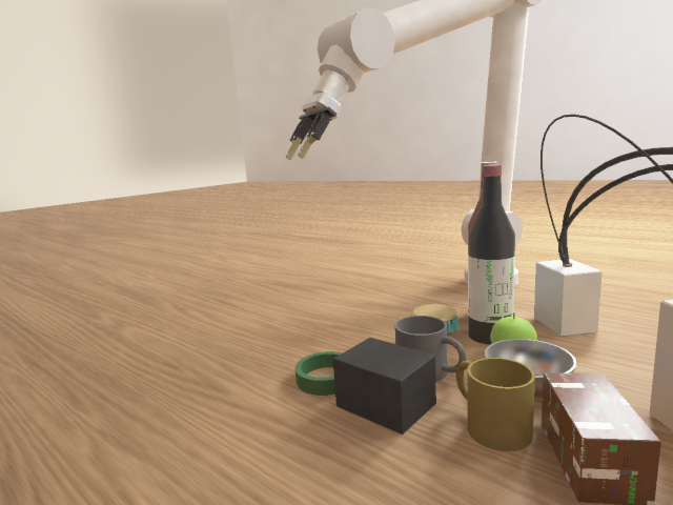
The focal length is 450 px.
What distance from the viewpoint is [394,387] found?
542mm

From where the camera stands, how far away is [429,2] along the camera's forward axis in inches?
32.73

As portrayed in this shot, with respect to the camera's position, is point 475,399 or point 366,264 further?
point 366,264

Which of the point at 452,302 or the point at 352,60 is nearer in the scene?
the point at 352,60

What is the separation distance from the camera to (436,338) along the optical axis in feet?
2.14

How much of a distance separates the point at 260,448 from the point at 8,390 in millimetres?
476

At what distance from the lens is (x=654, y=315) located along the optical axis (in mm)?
849

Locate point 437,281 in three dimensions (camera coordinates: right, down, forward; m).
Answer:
(0.257, 0.073, 1.142)

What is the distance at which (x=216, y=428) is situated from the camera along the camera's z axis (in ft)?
1.93

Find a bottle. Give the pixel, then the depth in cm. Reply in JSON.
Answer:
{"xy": [490, 261], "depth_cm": 74.1}

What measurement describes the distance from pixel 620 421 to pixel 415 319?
32.5cm

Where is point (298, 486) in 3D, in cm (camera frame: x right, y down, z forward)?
(-4.1, 24.8, 47.8)

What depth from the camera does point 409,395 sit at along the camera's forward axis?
1.814 feet

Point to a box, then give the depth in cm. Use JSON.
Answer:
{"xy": [385, 383], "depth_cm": 55.0}

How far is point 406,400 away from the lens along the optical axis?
548 millimetres

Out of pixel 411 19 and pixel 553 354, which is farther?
pixel 411 19

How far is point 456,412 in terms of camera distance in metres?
0.59

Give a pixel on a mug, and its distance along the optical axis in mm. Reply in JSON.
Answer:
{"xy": [497, 406], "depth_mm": 499}

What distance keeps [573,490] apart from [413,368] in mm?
202

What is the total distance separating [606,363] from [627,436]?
1.003ft
